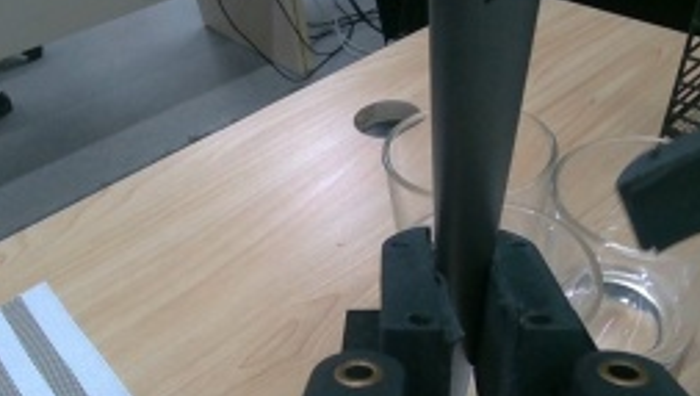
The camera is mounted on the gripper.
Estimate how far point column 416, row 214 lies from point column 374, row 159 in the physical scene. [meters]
Best guess: 0.159 m.

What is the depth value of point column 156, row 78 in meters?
1.851 m, roughly.

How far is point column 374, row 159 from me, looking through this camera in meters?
0.400 m, roughly.

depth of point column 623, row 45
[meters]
0.485 m.

